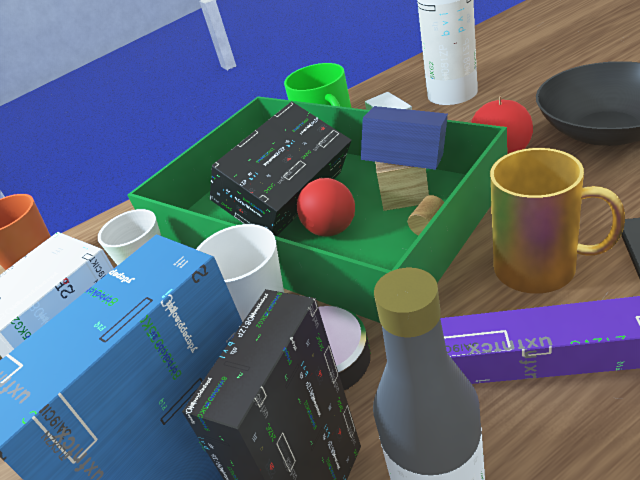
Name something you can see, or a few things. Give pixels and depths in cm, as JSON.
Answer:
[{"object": "block", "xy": [403, 137], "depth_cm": 64.7}, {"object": "box", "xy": [276, 399], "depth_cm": 33.8}]

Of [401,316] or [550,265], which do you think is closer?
[401,316]

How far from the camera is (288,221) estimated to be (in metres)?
0.710

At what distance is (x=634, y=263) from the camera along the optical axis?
0.556 meters

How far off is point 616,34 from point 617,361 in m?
0.681

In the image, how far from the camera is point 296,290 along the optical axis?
629mm

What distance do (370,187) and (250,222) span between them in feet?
0.541

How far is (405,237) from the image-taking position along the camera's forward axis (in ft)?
2.166

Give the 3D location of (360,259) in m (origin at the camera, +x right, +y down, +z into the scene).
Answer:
(0.045, 0.022, 0.648)

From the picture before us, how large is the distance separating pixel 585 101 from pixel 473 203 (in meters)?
0.285

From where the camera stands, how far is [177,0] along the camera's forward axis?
4.043 metres

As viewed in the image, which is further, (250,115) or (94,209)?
(94,209)

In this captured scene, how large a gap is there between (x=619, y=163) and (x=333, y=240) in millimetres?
348

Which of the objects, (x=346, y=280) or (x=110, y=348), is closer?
(x=110, y=348)

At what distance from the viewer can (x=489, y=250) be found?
619 mm

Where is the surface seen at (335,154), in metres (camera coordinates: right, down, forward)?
(0.019, -0.105, 0.715)

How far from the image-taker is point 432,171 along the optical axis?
2.458ft

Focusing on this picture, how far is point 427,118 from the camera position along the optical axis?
652 millimetres
